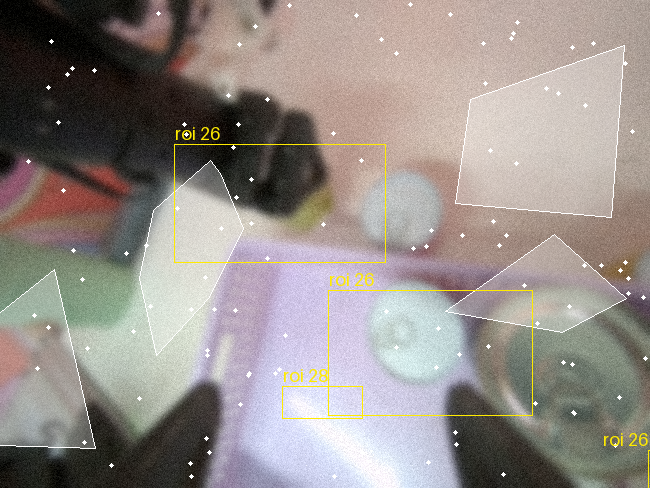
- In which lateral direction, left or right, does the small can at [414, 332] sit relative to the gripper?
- right
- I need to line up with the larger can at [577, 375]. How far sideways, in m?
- 0.126 m to the right
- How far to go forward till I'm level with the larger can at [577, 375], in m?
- about 0.038 m
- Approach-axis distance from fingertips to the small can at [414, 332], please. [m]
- about 0.107 m
